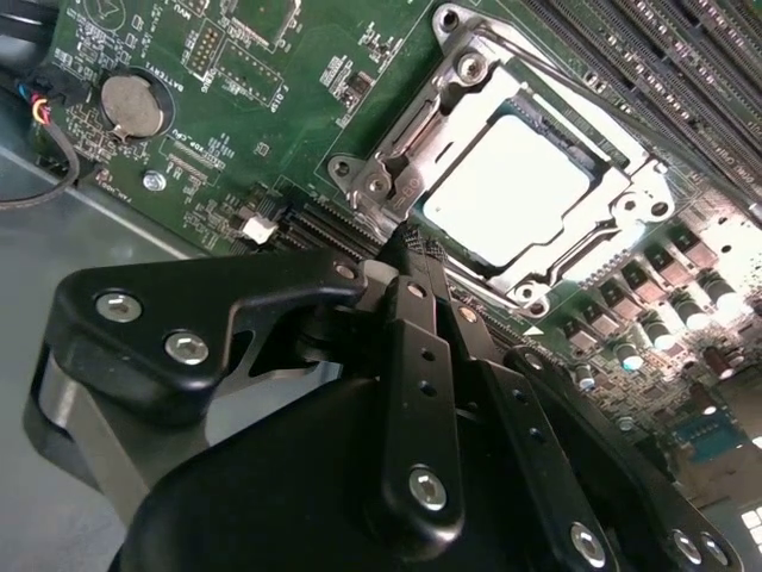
the cpu cover at (507, 198) how wide
[cm] Number only.
4.3
Give the depth of the cpu cover at (507, 198) relative to the camera. [cm] Number only.
15.4
